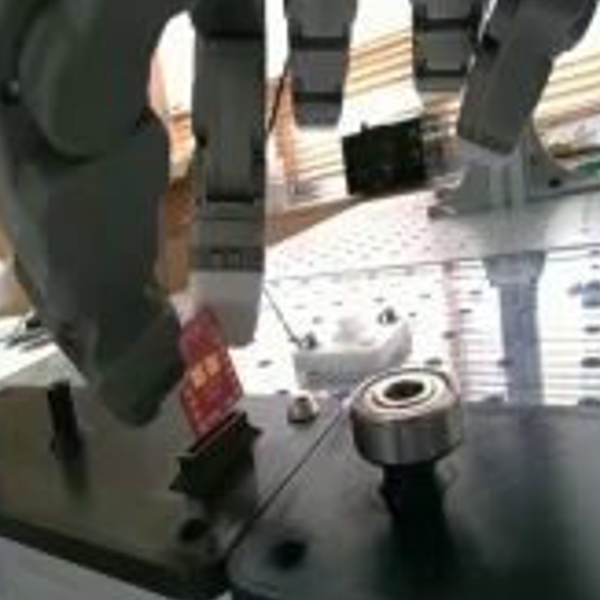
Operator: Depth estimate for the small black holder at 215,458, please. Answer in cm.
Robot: 13.5
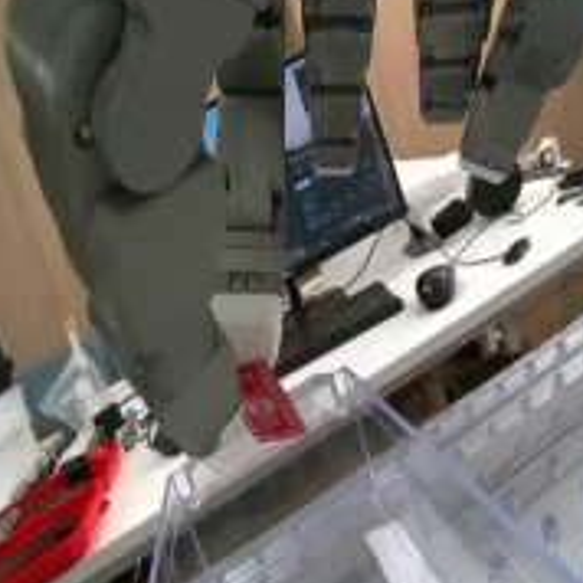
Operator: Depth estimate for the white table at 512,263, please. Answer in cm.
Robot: 67.7
